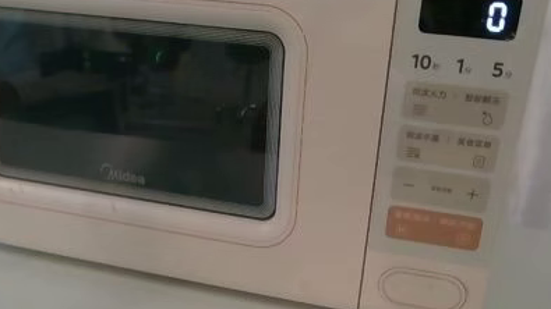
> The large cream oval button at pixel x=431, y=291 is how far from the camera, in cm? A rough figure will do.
36 centimetres.
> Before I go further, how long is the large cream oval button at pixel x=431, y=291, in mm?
56 millimetres.
